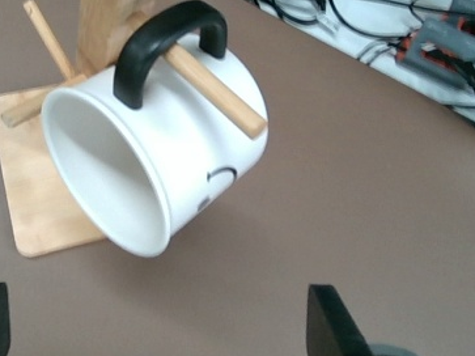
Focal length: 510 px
Query: If a pan meant to centre the cup went the right way but far too far, which edge of the view would the cup drift toward, left or right?
Result: right
Query: If rows were numbered upward starting from the bottom edge, which of the black handle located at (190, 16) or the cup would be in a lower-numbered row?
Result: the cup
